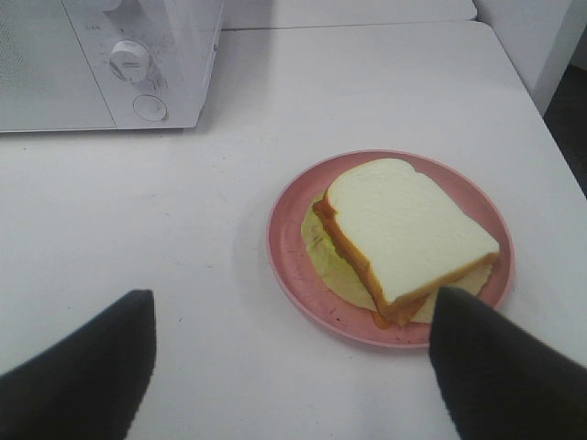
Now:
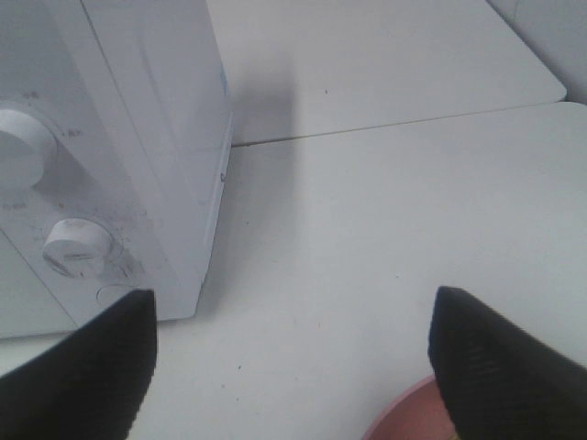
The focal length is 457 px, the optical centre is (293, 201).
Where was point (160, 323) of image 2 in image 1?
[171, 130]
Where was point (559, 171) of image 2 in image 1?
[453, 65]
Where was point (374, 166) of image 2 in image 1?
[328, 52]
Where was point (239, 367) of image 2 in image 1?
[224, 158]
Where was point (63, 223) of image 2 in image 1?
[122, 42]
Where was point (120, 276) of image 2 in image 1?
[151, 88]
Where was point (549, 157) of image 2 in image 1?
[450, 56]
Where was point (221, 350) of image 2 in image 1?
[212, 150]
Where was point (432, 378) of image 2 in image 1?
[337, 158]
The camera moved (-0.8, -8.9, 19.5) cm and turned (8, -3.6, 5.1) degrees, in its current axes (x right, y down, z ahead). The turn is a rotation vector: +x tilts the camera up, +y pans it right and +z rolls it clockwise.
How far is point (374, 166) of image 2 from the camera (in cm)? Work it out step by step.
Same point in image 1: (328, 52)
Lens distortion: small
Corrected for the turn = (328, 52) rotated by (-8, 3.6, -5.1) degrees = (345, 116)
Disparity in y = 116 − 166 = -50 px
Pixels from centre = 116 − 201 = -85 px
Depth = (focal length × move down − pixels from centre × move ahead) ÷ disparity = (457 × (-8.9) − (-85) × 19.5) ÷ (-50) = (-4067.3 − (-1657.5)) ÷ (-50) = -2409.8 ÷ (-50) = 48.2 cm
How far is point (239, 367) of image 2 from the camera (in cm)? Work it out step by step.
Same point in image 1: (224, 158)
Lens distortion: small
Corrected for the turn = (224, 158) rotated by (-8, 3.6, -5.1) degrees = (253, 227)
Disparity in y = 227 − 367 = -140 px
Pixels from centre = 227 − 201 = 26 px
Depth = (focal length × move down − pixels from centre × move ahead) ÷ disparity = (457 × (-8.9) − 26 × 19.5) ÷ (-140) = (-4067.3 − 507) ÷ (-140) = -4574.3 ÷ (-140) = 32.7 cm
